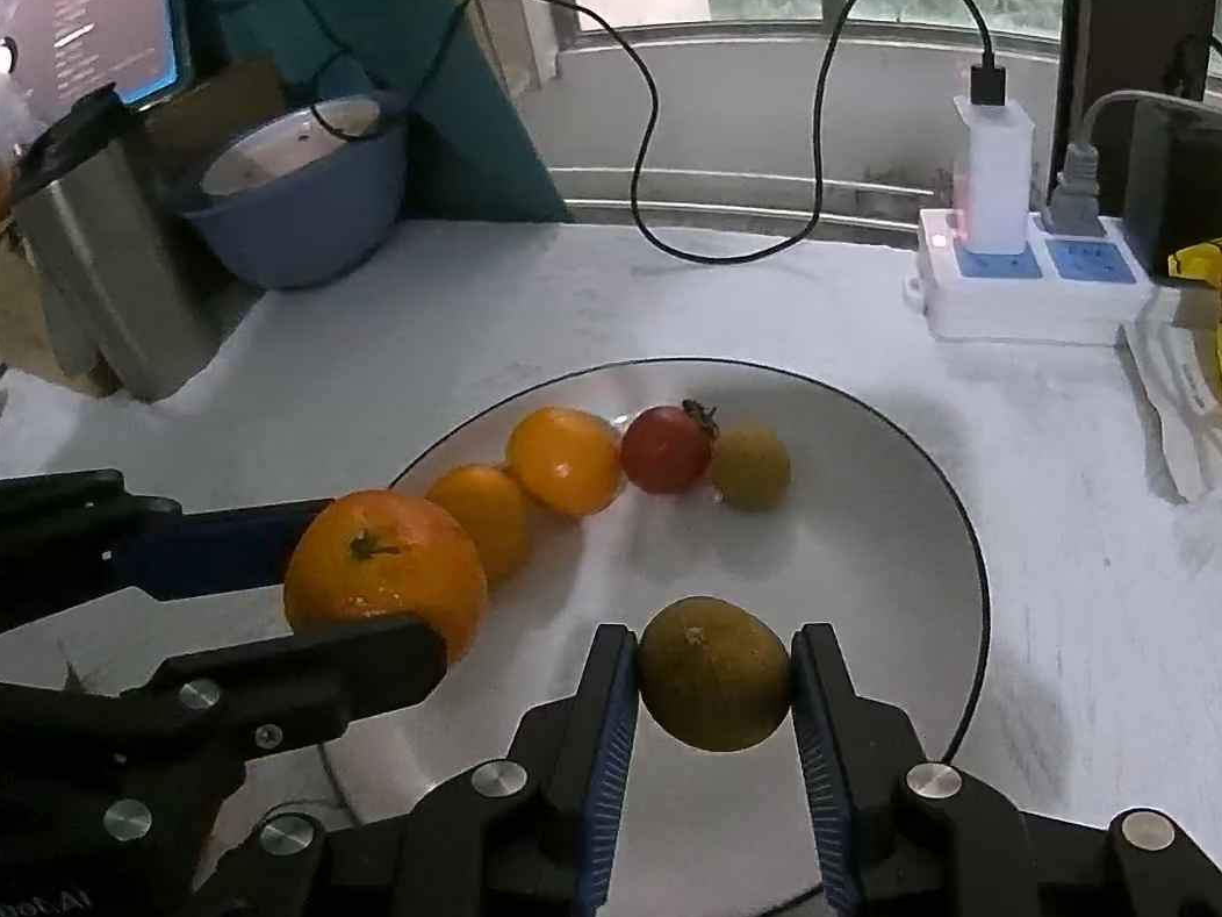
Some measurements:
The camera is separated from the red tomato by 0.210 meters.
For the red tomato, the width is 0.027 meters.
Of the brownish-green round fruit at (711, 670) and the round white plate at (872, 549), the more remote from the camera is the round white plate.
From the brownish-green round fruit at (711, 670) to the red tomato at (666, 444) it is 0.108 meters.
